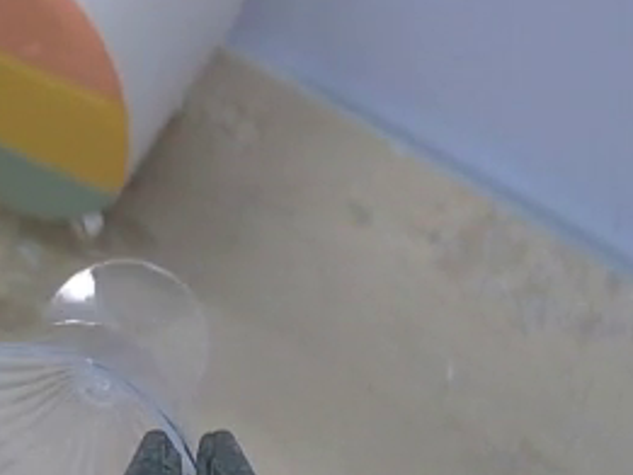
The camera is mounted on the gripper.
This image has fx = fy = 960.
> Depth of the surface at 141,35 from the viewer (cm)? Answer in a sentence.
In this image, the depth of the surface at 141,35 is roughly 51.2 cm.
> Quick one: depth of the surface at 35,255 (cm)? Answer in a sentence.
From where the picture was taken, the surface at 35,255 is about 64.2 cm away.
> Where along the depth axis is the surface at 238,403, counting from the camera (cm)? Answer in a sentence.
The estimated depth of the surface at 238,403 from the camera is 61.1 cm.
